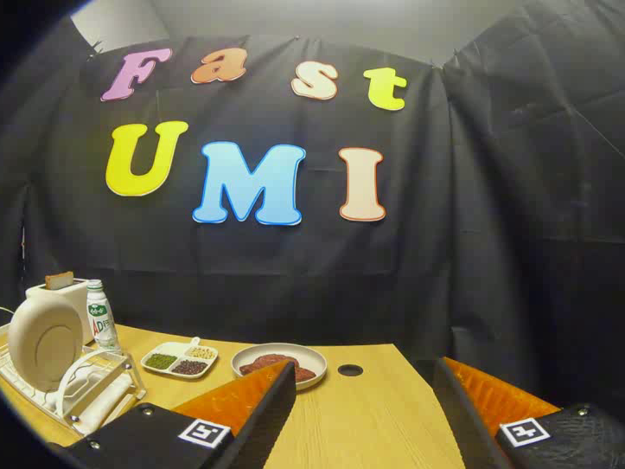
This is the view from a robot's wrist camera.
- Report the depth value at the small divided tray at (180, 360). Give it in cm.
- 48 centimetres
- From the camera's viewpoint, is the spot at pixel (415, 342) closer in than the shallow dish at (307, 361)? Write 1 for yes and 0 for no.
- 0
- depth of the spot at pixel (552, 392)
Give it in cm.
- 41 centimetres
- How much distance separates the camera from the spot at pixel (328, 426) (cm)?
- 31 centimetres
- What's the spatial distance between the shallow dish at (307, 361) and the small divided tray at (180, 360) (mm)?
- 268 millimetres
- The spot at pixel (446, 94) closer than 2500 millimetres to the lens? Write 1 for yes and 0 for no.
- 1
